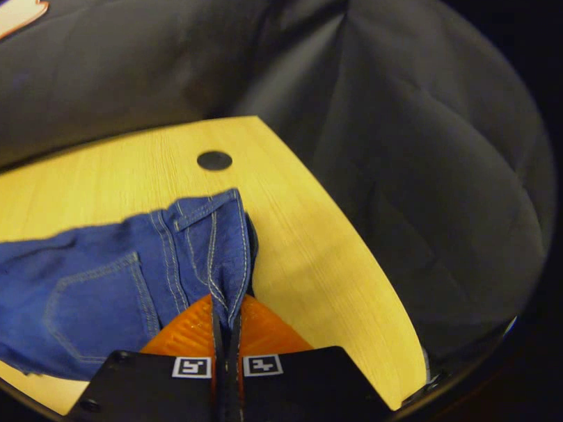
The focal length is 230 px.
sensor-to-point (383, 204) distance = 58cm
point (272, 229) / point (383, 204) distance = 45cm
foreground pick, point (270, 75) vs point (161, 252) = Point (161, 252)
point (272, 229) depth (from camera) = 25cm
